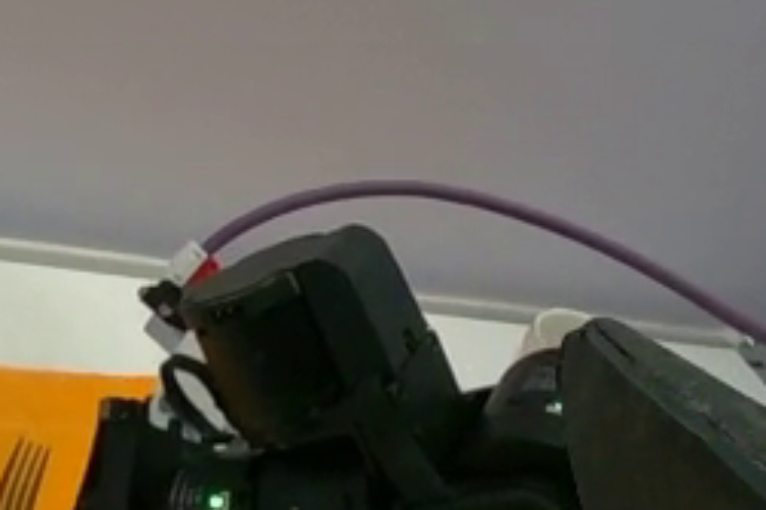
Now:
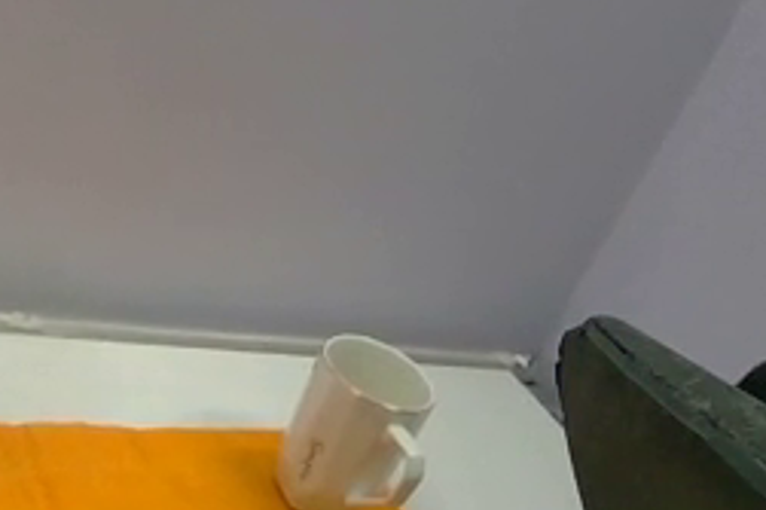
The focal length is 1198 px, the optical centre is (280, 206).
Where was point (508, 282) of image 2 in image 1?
[740, 256]
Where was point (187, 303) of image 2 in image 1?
hidden
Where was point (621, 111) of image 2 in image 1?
out of view
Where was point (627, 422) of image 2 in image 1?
on the gripper
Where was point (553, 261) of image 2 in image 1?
out of view
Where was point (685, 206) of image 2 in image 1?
out of view
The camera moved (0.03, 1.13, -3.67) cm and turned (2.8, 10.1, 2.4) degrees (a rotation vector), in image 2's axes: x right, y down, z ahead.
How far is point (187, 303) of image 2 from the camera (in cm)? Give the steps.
Match in image 1: hidden, so can't triangulate
Depth by eye: about 98.7 cm
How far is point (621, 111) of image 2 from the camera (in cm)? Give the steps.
Match in image 1: out of view, so can't triangulate
Depth by eye: about 108.1 cm
